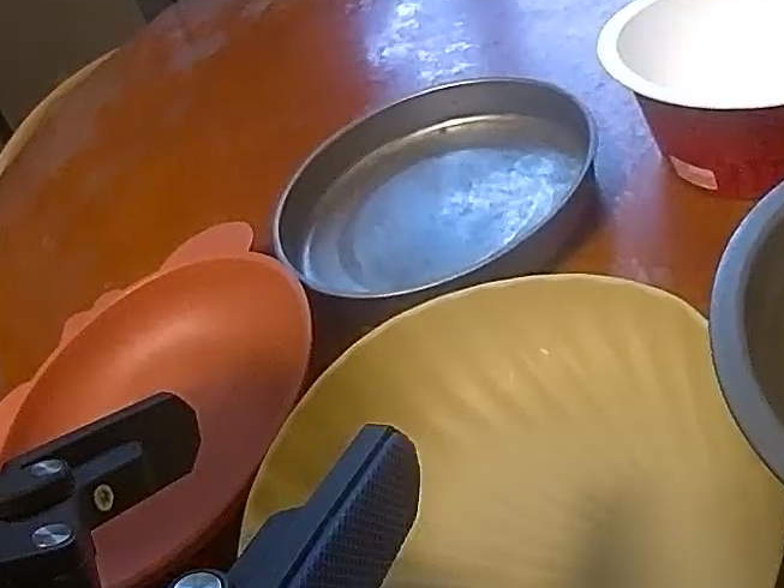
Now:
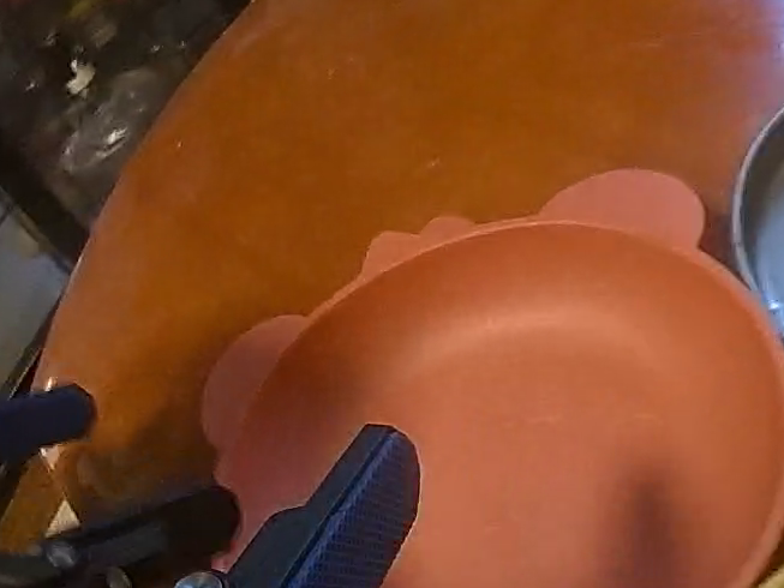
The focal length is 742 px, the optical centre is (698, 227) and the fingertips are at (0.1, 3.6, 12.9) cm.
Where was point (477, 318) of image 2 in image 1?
[130, 348]
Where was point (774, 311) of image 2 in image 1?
[313, 284]
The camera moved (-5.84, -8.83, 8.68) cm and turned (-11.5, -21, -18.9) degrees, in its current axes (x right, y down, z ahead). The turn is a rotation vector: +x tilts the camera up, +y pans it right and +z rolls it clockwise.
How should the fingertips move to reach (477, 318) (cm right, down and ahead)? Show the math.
Match in image 1: (130, 348)
Lens distortion: large, but it has little effect on this depth
Corrected for the turn = (130, 348) rotated by (11.5, 21, 18.9) degrees = (489, 73)
Parallax in y = 73 - 318 = -245 px
Pixels from centre = 73 - 227 = -154 px
Depth = (focal length * move down - pixels from centre * move ahead) / parallax = (742 * (-8.83) - (-154) * 8.68) / (-245) = (-6551.86 - (-1336.72)) / (-245) = -5215.14 / (-245) = 21.3 cm
Right of the camera ~ -6.6 cm
Down from the camera ~ 2.7 cm
From the fingertips = (right, down, depth) - fingertips = (-6.6, 2.7, 21.3) - (0.1, 3.6, 12.9) = (-6.7, -0.9, 8.4) cm
Between the fingers? no
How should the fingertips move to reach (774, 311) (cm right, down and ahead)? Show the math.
Match in image 1: (313, 284)
Lens distortion: large, but it has little effect on this depth
Corrected for the turn = (313, 284) rotated by (11.5, 21, 18.9) degrees = (633, 63)
Parallax in y = 63 - 311 = -248 px
Pixels from centre = 63 - 227 = -164 px
Depth = (focal length * move down - pixels from centre * move ahead) / parallax = (742 * (-8.83) - (-164) * 8.68) / (-248) = (-6551.86 - (-1423.52)) / (-248) = -5128.34 / (-248) = 20.7 cm
Right of the camera = (x - centre x) * depth / focal length = (774 - 698) * 20.7 / 742 = 2.1 cm
Down from the camera = (y - centre y) * depth / focal length = (311 - 227) * 20.7 / 742 = 2.3 cm
From the fingertips = (right, down, depth) - fingertips = (2.1, 2.3, 20.7) - (0.1, 3.6, 12.9) = (2.0, -1.3, 7.8) cm
Between the fingers? no
